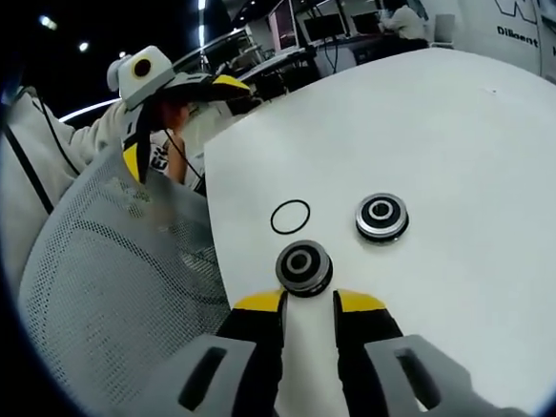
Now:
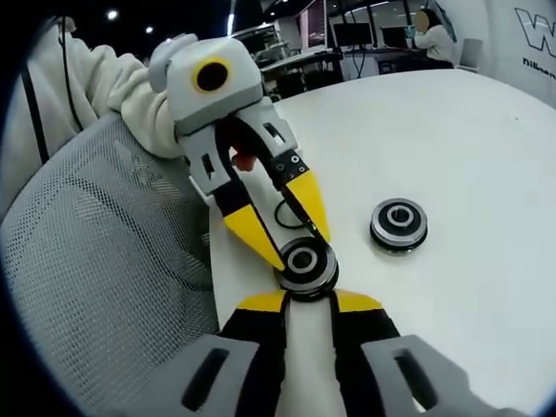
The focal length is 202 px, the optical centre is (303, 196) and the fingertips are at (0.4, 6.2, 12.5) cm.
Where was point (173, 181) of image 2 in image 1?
[172, 205]
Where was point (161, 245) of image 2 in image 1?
[172, 269]
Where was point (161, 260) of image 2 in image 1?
[174, 283]
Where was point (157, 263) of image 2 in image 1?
[171, 286]
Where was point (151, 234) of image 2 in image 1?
[160, 260]
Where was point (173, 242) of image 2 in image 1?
[182, 264]
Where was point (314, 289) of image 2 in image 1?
[311, 286]
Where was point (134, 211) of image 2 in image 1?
[142, 242]
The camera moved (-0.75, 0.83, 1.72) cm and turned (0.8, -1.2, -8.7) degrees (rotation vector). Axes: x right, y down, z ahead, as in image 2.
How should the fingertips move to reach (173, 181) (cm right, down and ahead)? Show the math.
In image 1: (172, 205)
Lens distortion: too large to triangulate
Depth ≈ 22.3 cm
Right of the camera ≈ -16.9 cm
Down from the camera ≈ -1.9 cm
From the fingertips = (right, down, depth) - fingertips = (-16.9, -1.9, 22.3) - (0.4, 6.2, 12.5) = (-17.3, -8.1, 9.8) cm
Between the fingers? no
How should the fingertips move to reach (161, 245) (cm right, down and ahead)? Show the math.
In image 1: (172, 269)
Lens distortion: too large to triangulate
Depth ≈ 15.8 cm
Right of the camera ≈ -13.9 cm
Down from the camera ≈ 4.8 cm
From the fingertips = (right, down, depth) - fingertips = (-13.9, 4.8, 15.8) - (0.4, 6.2, 12.5) = (-14.3, -1.4, 3.3) cm
Between the fingers? no
